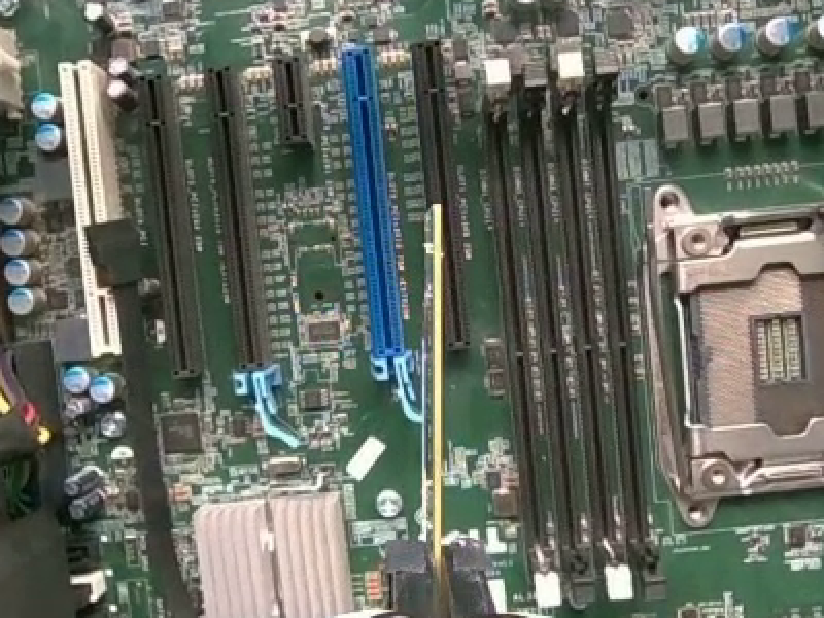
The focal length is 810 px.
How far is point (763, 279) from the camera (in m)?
0.239
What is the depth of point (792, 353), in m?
0.241
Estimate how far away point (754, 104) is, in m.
0.234
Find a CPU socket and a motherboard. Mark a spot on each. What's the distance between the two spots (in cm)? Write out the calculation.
CPU socket: pixel (773, 307), depth ≈ 23.9 cm
Motherboard: pixel (645, 116), depth ≈ 24.1 cm
Difference in the image plane ≈ 6.8 cm
Depth difference = 24.1 - 23.9 = 0.2 cm
Straight-line distance = √(difference in the image plane² + depth difference²) = √(6.8² + 0.2²) = 6.8 cm
